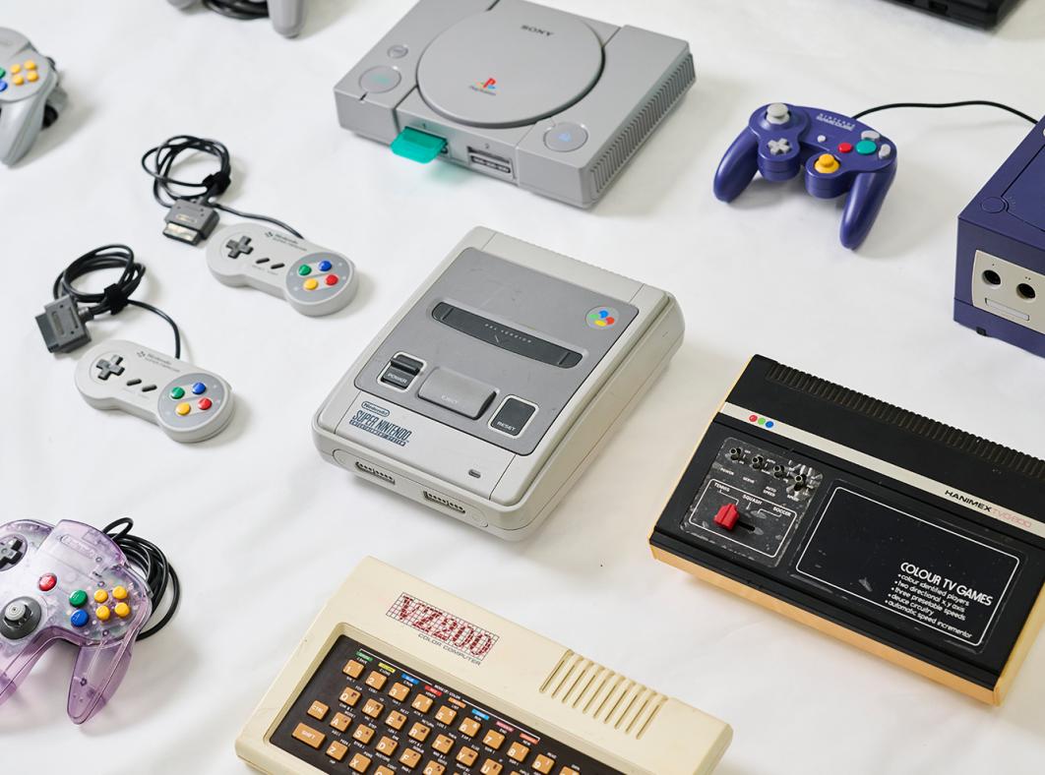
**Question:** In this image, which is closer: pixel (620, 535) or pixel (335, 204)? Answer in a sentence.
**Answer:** The closer one is pixel (620, 535).

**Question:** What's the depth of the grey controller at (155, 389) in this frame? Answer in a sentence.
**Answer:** It's 169 centimeters away.

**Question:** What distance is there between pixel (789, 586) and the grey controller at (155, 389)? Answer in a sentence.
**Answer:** That's roughly 57 centimeters.

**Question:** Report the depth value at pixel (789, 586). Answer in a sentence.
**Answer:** It's 149 centimeters away.

